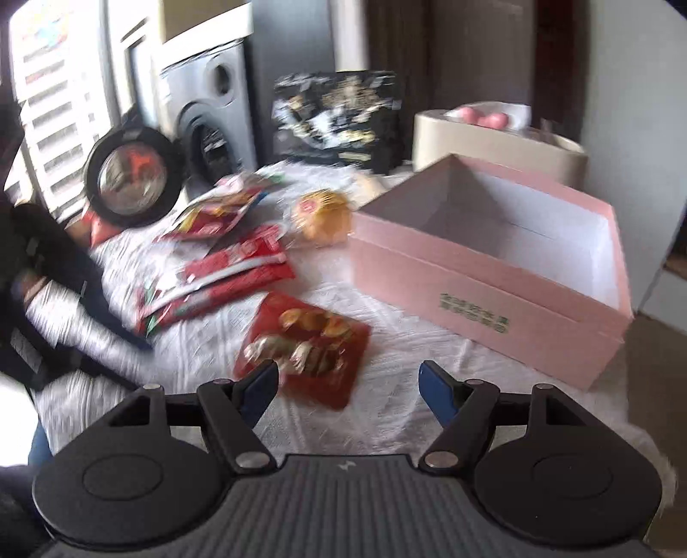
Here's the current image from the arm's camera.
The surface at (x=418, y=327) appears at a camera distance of 21.5 cm.
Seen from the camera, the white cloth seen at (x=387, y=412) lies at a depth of 15.9 cm.
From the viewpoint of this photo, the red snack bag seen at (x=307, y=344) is 18.4 cm away.
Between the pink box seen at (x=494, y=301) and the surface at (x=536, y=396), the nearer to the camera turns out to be the surface at (x=536, y=396).
